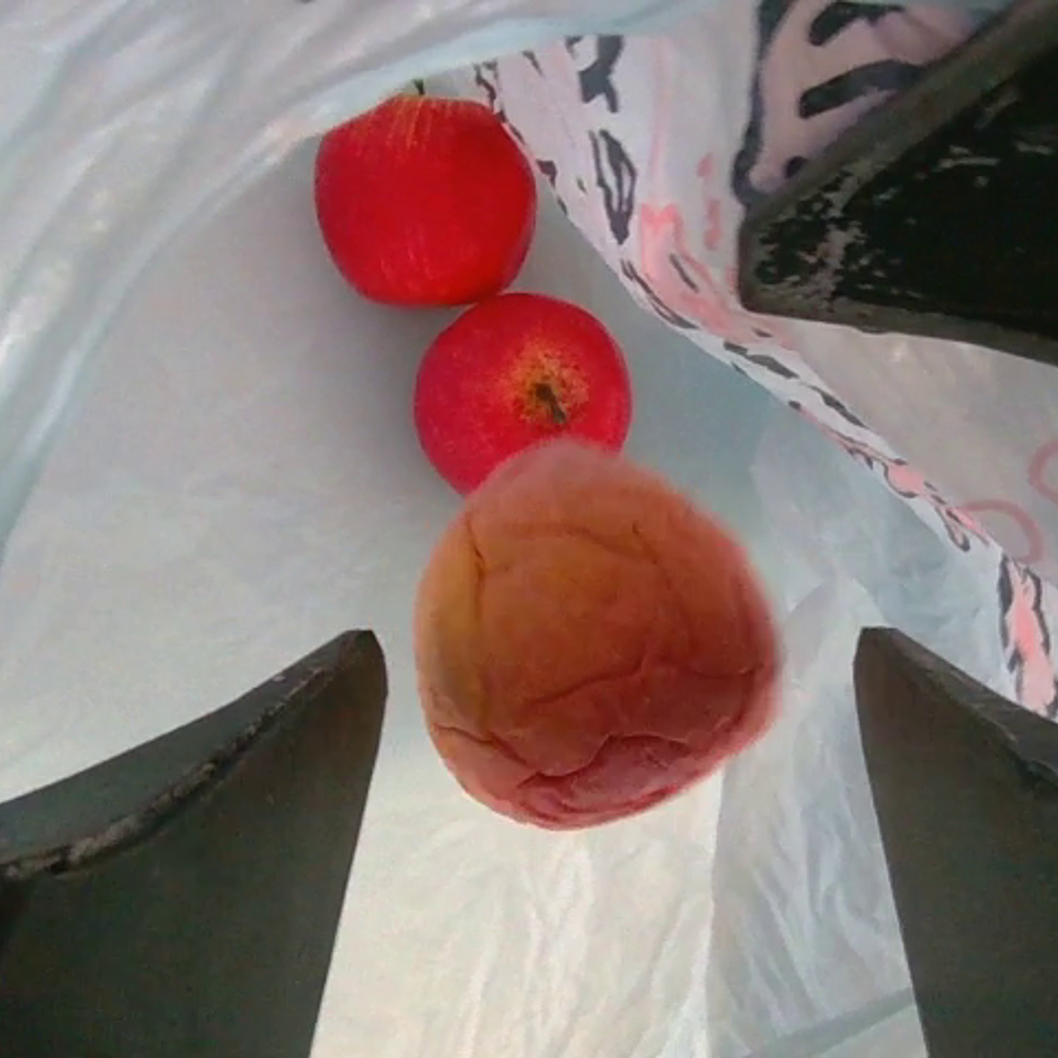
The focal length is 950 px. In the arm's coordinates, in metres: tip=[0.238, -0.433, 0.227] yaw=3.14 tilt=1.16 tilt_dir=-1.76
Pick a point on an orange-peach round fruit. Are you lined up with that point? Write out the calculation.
Orange-peach round fruit: at (594, 618)
Where the gripper would land if it went straight down: (620, 651)
Gap right in the picture ~ -0.010 m
Gap up in the picture ~ 0.003 m
Picture right, in the arm's axes = (cos(yaw), sin(yaw)) = (cos(3.14), sin(3.14)) = (-1.000, 0.002)
Picture up, in the arm's axes = (-sin(yaw), cos(yaw)) = (-0.002, -1.000)
Move = gap right * picture right + gap up * picture up = -0.010 * (-1.000, 0.002) + 0.003 * (-0.002, -1.000) = (0.010, -0.003) m
New position = tip + move = (0.238, -0.433) + (0.010, -0.003) = (0.248, -0.436) m
Distance to move = sqrt(0.010**2 + (-0.003)**2) = 0.010 m
Lined up (within 0.02 m)? 0.010 < 0.02, so yes
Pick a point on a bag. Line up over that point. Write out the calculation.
Bag: at (217, 527)
Where the gripper would land if it went straight down: (620, 651)
Gap right in the picture ~ -0.065 m
Gap up in the picture ~ 0.066 m
Picture right, in the arm's axes = (cos(yaw), sin(yaw)) = (cos(3.14), sin(3.14)) = (-1.000, 0.002)
Picture up, in the arm's axes = (-sin(yaw), cos(yaw)) = (-0.002, -1.000)
Move = gap right * picture right + gap up * picture up = -0.065 * (-1.000, 0.002) + 0.066 * (-0.002, -1.000) = (0.065, -0.066) m
New position = tip + move = (0.238, -0.433) + (0.065, -0.066) = (0.303, -0.499) m
Distance to move = sqrt(0.065**2 + (-0.066)**2) = 0.093 m
Lined up already (within 0.02 m)? 0.093 >= 0.02, so no
